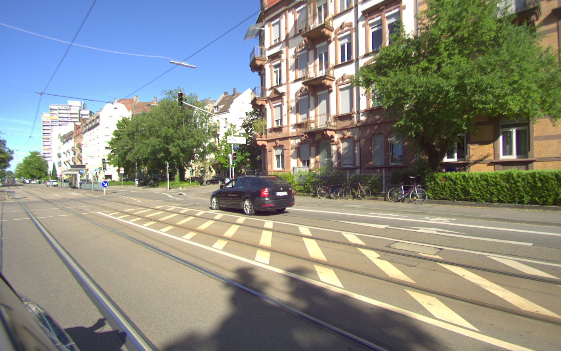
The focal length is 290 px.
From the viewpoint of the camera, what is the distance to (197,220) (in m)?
10.9

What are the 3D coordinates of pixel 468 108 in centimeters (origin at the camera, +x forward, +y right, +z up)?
(1045, 691, 229)

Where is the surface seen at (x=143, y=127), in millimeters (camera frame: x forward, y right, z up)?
(38076, -17383, 5976)

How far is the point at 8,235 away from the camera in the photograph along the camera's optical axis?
8.69 metres

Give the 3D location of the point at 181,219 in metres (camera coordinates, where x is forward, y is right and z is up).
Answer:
(11.35, -3.70, -1.70)

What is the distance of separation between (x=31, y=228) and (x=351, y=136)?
58.7 ft

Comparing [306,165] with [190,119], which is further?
[190,119]

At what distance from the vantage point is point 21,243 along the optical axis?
741 centimetres

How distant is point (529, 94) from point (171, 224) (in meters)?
12.3

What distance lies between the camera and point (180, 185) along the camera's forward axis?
1836 inches

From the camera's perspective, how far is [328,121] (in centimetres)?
2218

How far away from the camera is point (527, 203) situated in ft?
32.3

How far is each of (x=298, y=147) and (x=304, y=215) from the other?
1377cm

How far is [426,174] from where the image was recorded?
1348cm

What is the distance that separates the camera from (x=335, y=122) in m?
21.5

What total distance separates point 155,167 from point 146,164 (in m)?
2.89

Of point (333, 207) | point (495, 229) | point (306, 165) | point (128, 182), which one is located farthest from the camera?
point (128, 182)

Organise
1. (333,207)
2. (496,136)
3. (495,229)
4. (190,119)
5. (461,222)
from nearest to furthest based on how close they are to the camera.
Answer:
(495,229)
(461,222)
(333,207)
(496,136)
(190,119)

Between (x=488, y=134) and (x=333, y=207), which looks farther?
(x=488, y=134)

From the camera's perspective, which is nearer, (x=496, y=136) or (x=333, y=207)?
(x=333, y=207)

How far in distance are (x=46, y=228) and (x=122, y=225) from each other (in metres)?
2.61

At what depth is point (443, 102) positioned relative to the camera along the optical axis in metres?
11.0

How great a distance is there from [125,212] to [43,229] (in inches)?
184
